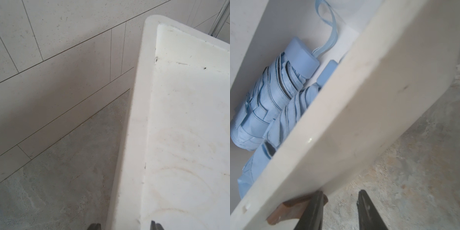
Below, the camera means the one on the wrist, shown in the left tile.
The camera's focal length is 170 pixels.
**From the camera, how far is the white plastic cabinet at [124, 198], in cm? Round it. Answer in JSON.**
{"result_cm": 8}

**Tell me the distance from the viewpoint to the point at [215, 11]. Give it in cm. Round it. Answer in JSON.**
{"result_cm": 61}

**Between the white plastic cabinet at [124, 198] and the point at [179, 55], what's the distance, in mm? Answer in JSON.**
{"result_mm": 162}

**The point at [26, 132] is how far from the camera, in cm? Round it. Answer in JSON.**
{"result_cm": 31}

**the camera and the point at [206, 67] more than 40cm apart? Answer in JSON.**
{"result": false}

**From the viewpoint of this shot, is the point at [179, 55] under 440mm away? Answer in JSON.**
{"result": true}

